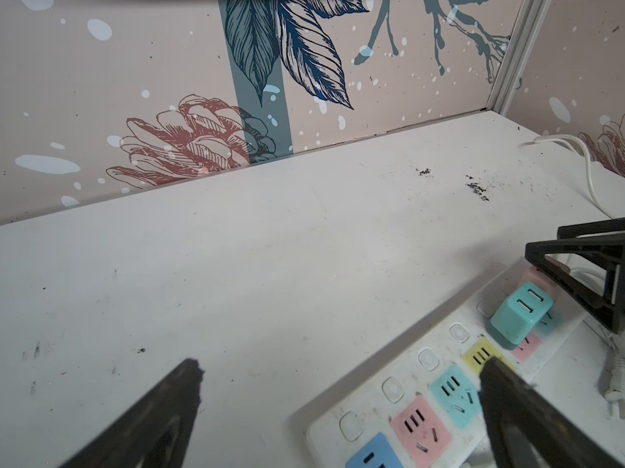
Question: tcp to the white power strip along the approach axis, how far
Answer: Approx. 60 mm.

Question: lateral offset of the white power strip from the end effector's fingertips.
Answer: About 10 mm right.

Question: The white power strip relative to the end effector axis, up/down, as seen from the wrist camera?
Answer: 143 mm down in the wrist view.

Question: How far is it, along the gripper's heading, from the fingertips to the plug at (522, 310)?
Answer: Something like 113 mm.

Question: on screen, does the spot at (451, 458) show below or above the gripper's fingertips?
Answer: The spot at (451, 458) appears below the gripper's fingertips in the picture.

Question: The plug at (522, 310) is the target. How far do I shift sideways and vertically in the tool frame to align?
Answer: It's 155 mm right and 89 mm down.

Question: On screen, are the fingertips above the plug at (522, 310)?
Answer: No.

